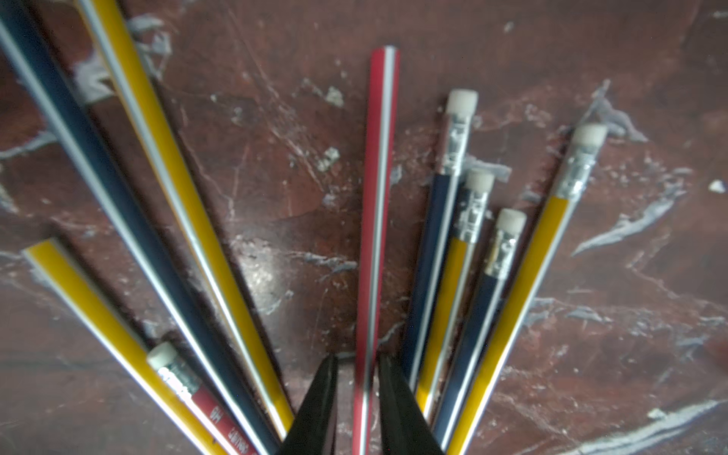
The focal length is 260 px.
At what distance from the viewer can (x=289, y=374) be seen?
0.319ft

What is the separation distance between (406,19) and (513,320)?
0.092 meters

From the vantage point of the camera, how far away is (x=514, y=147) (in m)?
0.074

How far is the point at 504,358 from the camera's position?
0.092 meters

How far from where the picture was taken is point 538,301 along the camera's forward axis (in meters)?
0.093

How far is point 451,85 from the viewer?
0.223 ft

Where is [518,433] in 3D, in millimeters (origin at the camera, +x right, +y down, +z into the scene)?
(73, 89, 116)

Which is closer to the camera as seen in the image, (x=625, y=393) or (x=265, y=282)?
(x=265, y=282)

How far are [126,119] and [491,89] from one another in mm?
97

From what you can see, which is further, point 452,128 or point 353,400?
point 353,400

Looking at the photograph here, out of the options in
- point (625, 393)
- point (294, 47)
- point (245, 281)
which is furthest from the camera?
point (625, 393)

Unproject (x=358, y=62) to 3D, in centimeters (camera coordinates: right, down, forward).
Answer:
(0.0, -3.8, 6.5)

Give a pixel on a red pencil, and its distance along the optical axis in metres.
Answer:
(376, 197), 0.071 metres

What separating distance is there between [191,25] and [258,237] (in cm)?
5.2

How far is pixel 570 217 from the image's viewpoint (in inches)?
2.96

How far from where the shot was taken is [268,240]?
3.12 inches

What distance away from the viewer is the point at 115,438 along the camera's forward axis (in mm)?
103
